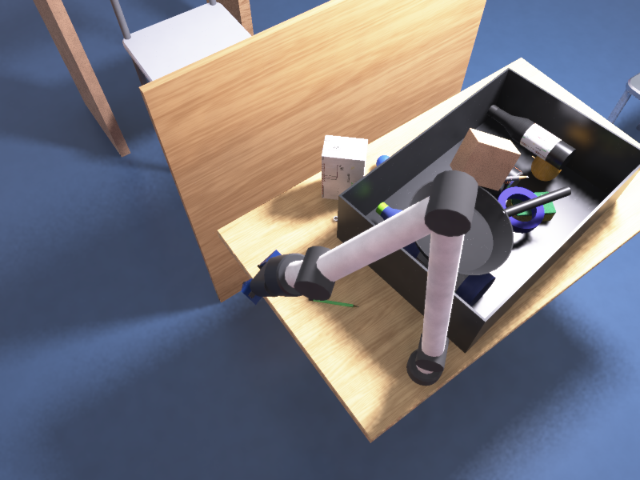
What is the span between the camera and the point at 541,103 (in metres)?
1.37

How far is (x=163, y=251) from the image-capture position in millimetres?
2147

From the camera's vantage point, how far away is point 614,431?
1776 mm

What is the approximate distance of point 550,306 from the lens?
2015 millimetres

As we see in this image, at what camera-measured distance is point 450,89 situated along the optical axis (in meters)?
1.92

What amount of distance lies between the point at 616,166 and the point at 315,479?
1249 mm

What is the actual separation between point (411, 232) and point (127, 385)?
1.51 meters

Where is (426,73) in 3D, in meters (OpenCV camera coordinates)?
(0.347, -0.542, 1.758)

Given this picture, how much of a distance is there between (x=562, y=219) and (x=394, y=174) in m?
0.44

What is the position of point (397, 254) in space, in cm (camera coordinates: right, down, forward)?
(16.1, 3.1, 112.6)

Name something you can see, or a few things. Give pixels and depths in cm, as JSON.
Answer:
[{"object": "bottle", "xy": [534, 138], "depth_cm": 131.1}, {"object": "box", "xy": [342, 164], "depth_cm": 125.4}]

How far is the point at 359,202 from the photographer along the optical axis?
1.26 meters

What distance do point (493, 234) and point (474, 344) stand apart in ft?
0.81

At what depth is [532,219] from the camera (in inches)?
49.74

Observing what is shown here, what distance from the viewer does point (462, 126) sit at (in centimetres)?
140.8

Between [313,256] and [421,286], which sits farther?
[421,286]

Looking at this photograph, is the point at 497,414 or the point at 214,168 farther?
the point at 497,414

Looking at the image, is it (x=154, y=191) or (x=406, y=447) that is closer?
(x=406, y=447)
